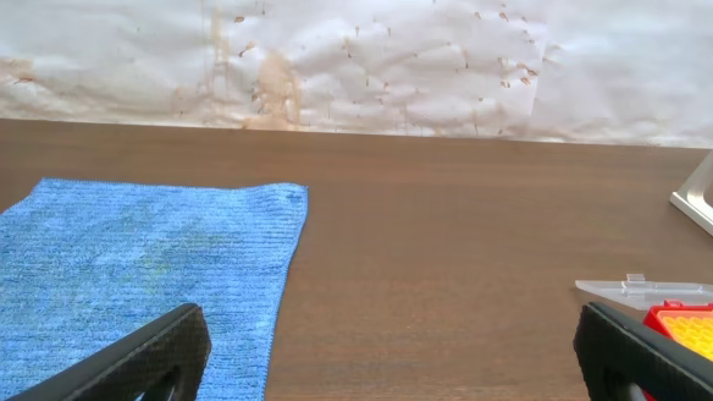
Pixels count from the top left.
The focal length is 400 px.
Looking at the gripper, is the cloth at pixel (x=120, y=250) off to its left or its right?
Left, judging by the image.
How far is the cloth beyond where the jaws currently end, along the gripper axis? Roughly is fine.
0.21 meters along the approach axis.
